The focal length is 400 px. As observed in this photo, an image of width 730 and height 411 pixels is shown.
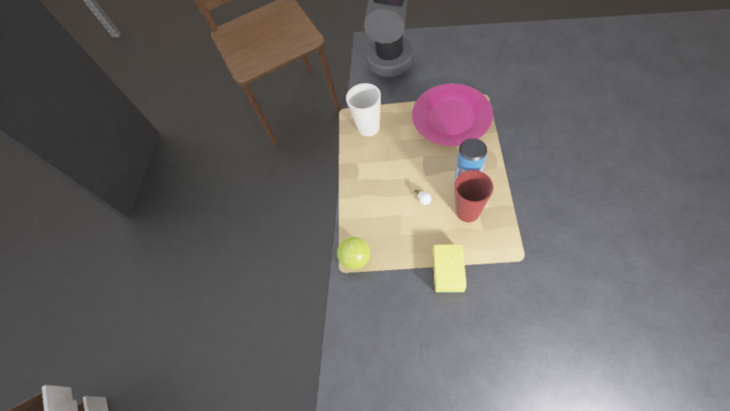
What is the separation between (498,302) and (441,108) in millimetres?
484

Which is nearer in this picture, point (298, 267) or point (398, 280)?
point (398, 280)

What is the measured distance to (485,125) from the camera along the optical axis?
94.1cm

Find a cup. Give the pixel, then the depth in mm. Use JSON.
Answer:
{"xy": [363, 100], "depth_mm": 955}

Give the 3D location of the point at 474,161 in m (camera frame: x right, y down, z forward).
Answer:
(0.207, -0.084, 0.765)

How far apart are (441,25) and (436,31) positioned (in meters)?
1.448

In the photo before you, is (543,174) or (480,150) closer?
(480,150)

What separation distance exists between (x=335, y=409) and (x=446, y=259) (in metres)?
0.337

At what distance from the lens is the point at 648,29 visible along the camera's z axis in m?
1.035

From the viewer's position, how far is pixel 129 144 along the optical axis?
2042mm

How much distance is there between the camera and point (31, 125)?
5.008ft

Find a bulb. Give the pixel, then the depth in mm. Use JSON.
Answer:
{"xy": [423, 196], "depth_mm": 860}

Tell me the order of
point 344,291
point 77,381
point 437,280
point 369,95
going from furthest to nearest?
point 77,381
point 369,95
point 344,291
point 437,280

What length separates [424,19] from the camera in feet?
8.076

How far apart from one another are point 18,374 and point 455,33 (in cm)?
219.6

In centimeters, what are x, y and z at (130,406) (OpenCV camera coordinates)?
(-93.7, 80.4, 162.0)

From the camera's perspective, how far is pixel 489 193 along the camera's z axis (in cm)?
77.5

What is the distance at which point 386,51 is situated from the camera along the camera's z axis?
1022 mm

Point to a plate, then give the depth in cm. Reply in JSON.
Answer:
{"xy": [452, 114], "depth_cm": 97.9}

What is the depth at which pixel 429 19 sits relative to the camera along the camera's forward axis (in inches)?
96.81

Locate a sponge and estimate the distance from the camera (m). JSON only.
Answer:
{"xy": [449, 268], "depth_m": 0.768}
